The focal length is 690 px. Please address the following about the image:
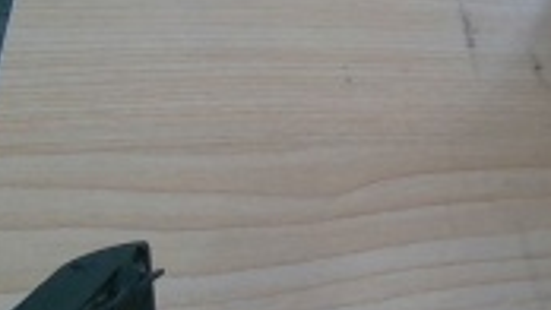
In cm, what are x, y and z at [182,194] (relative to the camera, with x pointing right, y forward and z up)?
(-2.5, 19.1, -1.1)

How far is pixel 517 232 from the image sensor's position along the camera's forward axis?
0.181 m

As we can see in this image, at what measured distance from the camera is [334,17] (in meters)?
0.240

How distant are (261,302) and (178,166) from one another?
0.163ft

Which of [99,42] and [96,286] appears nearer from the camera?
[96,286]

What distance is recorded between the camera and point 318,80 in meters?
0.219

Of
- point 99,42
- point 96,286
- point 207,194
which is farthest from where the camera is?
point 99,42

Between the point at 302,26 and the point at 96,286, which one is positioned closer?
the point at 96,286

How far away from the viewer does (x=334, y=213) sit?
186 millimetres

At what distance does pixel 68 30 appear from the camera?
236 mm

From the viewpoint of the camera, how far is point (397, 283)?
17.1cm

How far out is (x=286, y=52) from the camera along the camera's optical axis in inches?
8.98

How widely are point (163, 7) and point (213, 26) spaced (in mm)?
20

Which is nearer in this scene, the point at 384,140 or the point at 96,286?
the point at 96,286

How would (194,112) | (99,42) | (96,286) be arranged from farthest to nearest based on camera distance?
1. (99,42)
2. (194,112)
3. (96,286)

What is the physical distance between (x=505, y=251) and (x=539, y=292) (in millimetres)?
14

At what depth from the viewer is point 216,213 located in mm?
186

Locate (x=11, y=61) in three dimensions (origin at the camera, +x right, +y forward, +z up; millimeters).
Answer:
(-81, 226, 28)

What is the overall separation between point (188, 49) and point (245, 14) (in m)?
0.025

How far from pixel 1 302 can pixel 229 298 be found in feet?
0.182

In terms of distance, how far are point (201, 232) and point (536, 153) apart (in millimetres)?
101

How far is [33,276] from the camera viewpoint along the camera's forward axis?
17.6 cm

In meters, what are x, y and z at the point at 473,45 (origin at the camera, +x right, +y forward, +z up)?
(0.067, 0.231, 0.036)
